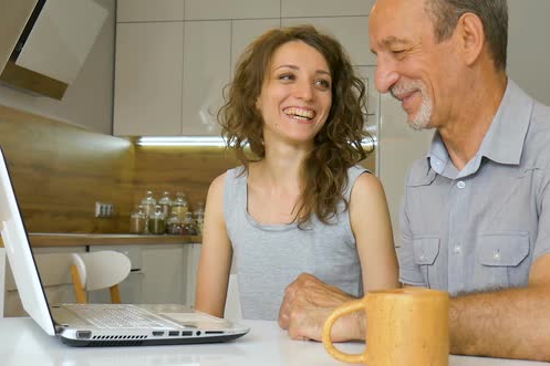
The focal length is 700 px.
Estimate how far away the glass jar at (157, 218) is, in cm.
401.6
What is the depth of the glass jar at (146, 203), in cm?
410.2
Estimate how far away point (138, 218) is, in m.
4.037
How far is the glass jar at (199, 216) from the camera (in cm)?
406.2
